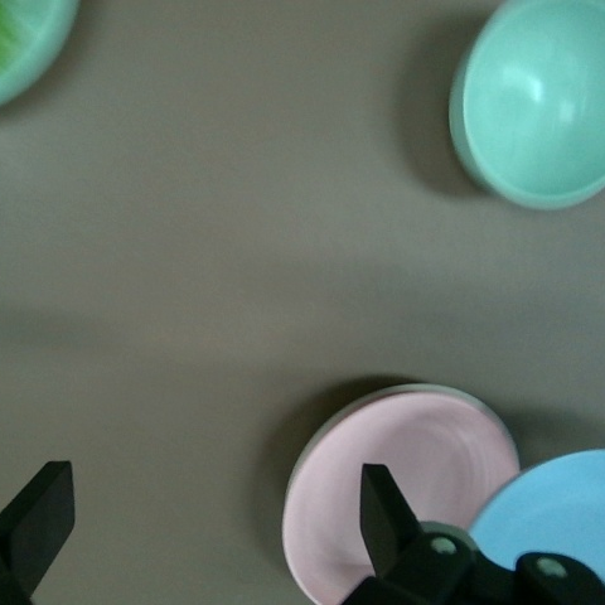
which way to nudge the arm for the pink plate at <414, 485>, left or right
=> Right
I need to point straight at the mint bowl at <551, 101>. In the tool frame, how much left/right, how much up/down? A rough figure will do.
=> Right by 0.23 meters, up by 0.20 meters
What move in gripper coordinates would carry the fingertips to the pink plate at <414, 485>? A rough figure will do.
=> Right by 0.14 meters, down by 0.10 meters, forward by 0.21 meters
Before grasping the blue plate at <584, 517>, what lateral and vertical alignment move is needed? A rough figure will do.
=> Right by 0.25 meters, down by 0.11 meters
